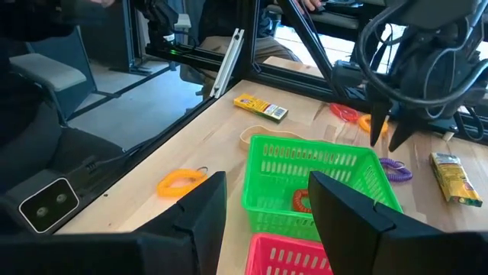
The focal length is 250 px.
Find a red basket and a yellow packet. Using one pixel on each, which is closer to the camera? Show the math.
Red basket: pixel (282, 255), depth ≈ 20.6 cm
Yellow packet: pixel (460, 192), depth ≈ 30.7 cm
Compare the depths: 20.6 < 30.7
Closer to the camera: red basket
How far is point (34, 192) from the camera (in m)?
0.220
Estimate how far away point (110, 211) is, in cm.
27.1
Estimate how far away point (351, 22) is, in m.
0.886
